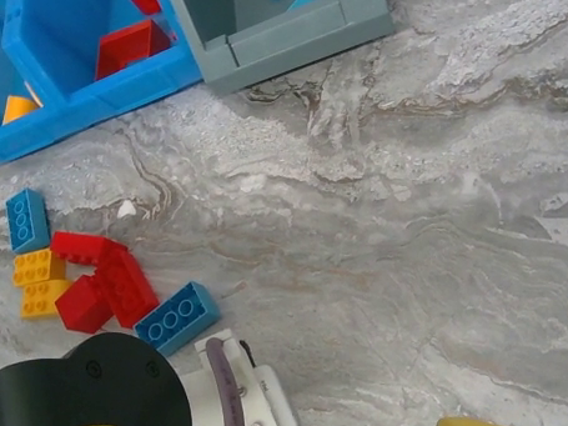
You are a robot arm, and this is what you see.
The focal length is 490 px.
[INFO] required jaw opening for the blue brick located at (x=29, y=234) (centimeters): 3.9
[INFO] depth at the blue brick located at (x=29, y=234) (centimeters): 47.9
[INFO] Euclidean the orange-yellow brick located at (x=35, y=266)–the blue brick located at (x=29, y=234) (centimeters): 3.8
